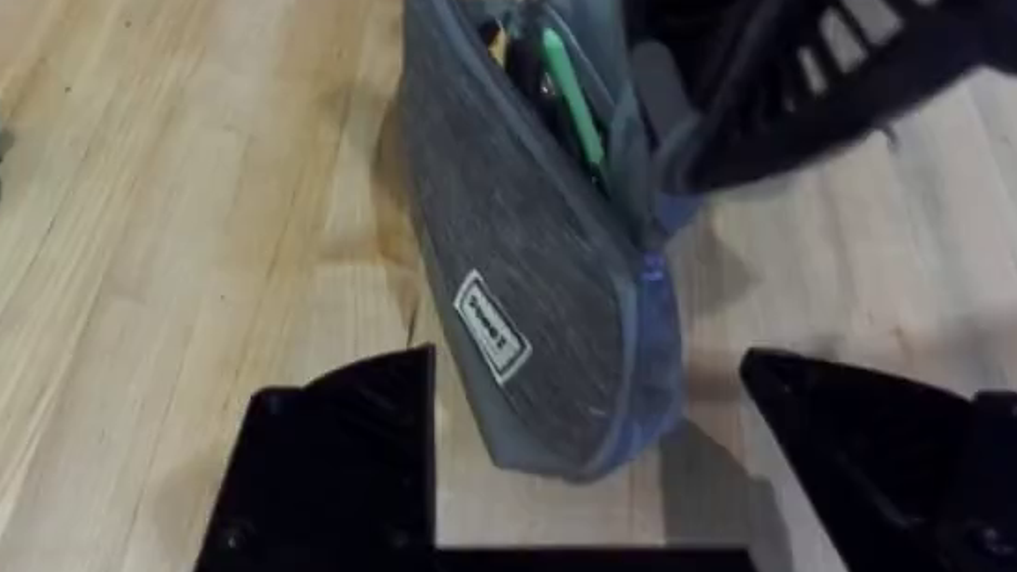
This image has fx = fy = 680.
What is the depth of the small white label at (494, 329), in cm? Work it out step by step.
Real size ≈ 3.9 cm
Edge pixels: (465, 279), (517, 369)
Size in the image = sqrt((517 - 465)^2 + (369 - 279)^2) = 104 px
Distance from the camera = focal length * real size / size in the image = 680 * 3.9 / 104 = 25.5 cm
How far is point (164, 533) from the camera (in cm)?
24.7
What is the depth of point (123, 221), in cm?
31.3
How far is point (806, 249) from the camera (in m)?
0.312
